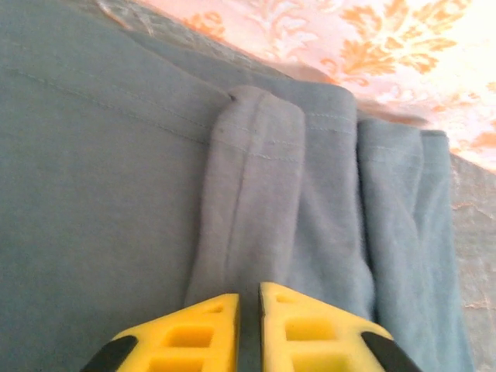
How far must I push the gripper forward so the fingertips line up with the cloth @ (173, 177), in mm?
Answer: Around 27 mm to go.
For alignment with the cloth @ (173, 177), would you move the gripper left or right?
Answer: Left.
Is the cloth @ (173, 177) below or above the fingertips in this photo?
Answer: The cloth @ (173, 177) appears above the fingertips in the photo.
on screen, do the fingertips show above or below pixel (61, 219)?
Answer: The fingertips appear below pixel (61, 219) in the camera image.
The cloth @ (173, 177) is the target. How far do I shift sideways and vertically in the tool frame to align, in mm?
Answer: Shift 26 mm to the left and 29 mm up.
